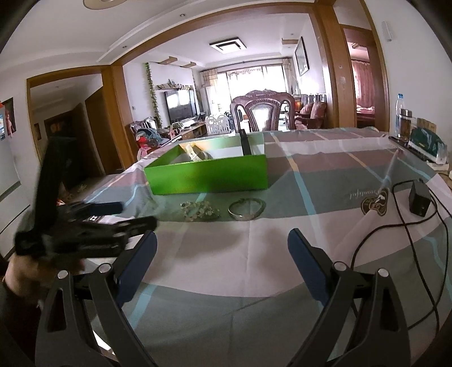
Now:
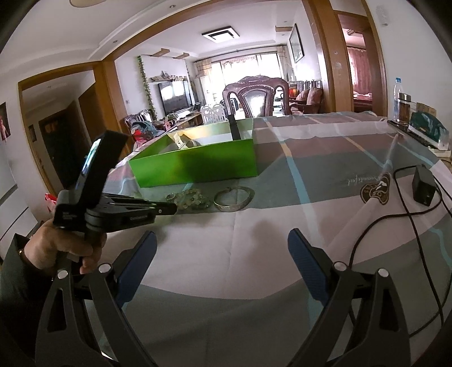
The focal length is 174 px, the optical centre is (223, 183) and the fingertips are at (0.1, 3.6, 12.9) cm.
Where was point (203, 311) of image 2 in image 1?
[225, 308]
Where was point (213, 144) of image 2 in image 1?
[226, 158]
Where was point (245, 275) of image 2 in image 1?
[261, 275]
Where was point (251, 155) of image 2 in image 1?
[262, 169]
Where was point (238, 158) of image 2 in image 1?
[249, 171]
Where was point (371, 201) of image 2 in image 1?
[370, 213]
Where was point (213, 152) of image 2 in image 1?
[226, 165]
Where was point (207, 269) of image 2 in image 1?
[227, 271]
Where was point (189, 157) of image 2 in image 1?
[202, 168]
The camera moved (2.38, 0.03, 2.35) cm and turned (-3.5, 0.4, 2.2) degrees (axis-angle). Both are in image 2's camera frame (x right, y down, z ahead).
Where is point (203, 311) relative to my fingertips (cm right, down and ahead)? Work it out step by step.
In image 1: (225, 308)
Lens distortion: too large to triangulate
Estimated depth ≈ 12.9 cm
Right of the camera ≈ -1.9 cm
Down from the camera ≈ 11.9 cm
Offset = (right, down, depth) − fingertips = (-1.9, 11.9, 12.9) − (0.1, 3.6, 12.9) = (-2.0, 8.3, 0.0) cm
Between the fingers? no
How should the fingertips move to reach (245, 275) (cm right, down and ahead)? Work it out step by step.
In image 1: (261, 275)
Lens distortion: too large to triangulate
Estimated depth ≈ 15.8 cm
Right of the camera ≈ 2.2 cm
Down from the camera ≈ 9.3 cm
Offset = (right, down, depth) − fingertips = (2.2, 9.3, 15.8) − (0.1, 3.6, 12.9) = (2.1, 5.7, 2.9) cm
Between the fingers? no
